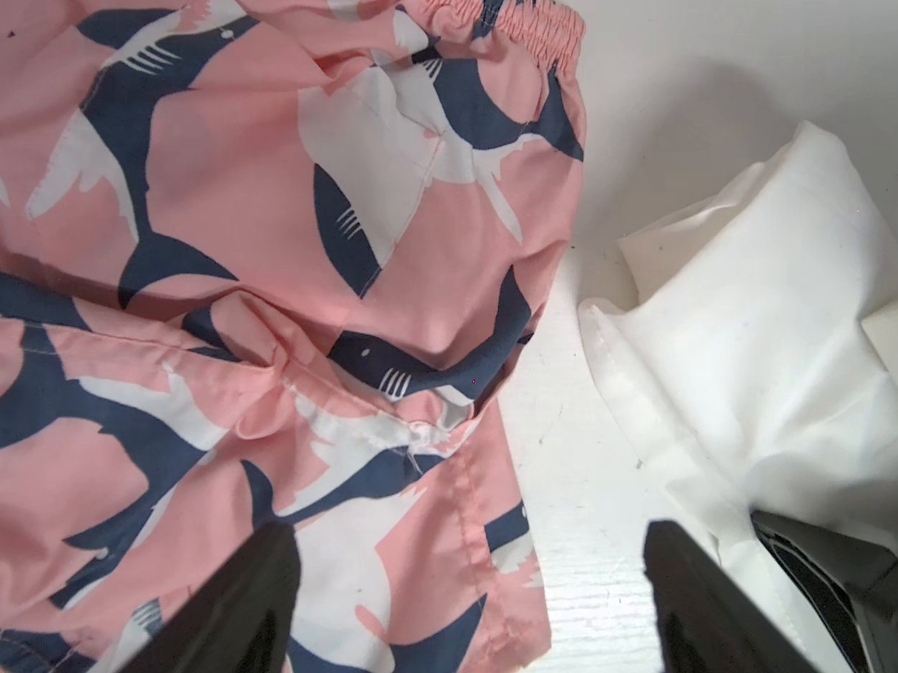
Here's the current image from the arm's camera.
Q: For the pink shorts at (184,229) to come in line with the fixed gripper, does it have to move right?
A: Yes.
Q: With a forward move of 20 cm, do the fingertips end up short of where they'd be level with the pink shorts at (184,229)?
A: No.
